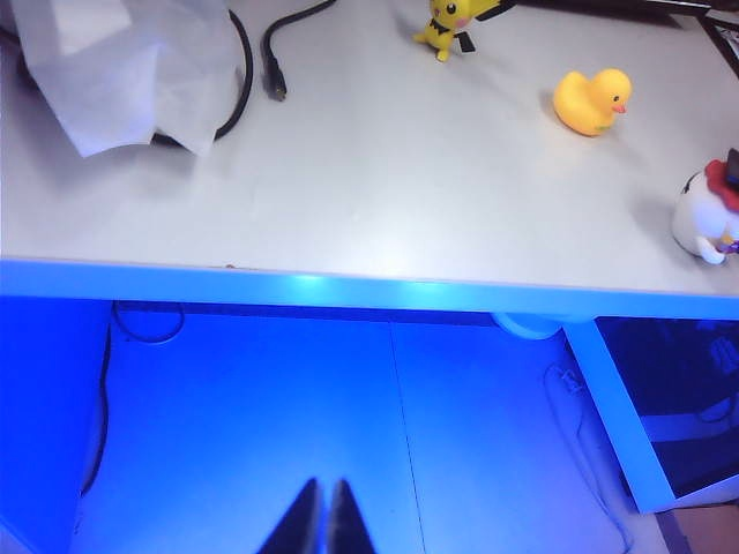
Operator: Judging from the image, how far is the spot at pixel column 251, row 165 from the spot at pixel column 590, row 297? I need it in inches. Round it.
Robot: approximately 8 inches
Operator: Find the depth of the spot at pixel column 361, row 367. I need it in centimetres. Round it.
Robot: approximately 66 centimetres
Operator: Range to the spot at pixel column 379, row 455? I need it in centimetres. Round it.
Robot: approximately 60 centimetres
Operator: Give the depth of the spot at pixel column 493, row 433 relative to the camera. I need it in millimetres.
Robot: approximately 657 millimetres
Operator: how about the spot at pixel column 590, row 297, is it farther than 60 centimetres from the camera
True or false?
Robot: false
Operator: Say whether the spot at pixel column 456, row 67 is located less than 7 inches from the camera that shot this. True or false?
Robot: false
